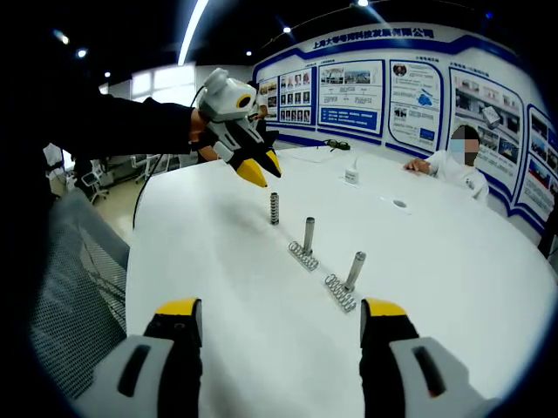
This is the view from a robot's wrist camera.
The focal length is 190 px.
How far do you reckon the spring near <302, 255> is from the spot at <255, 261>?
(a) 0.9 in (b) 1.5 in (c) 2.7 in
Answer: (c) 2.7 in
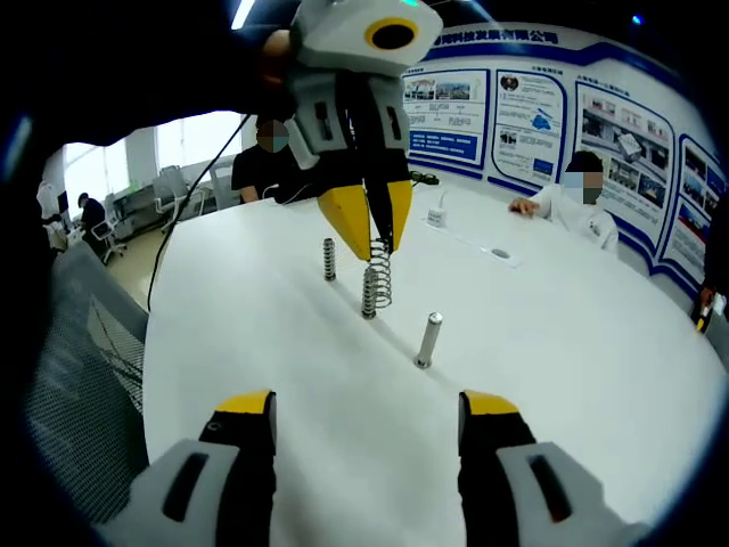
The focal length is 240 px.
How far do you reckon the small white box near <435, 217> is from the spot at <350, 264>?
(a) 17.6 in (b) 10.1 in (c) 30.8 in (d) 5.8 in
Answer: (b) 10.1 in
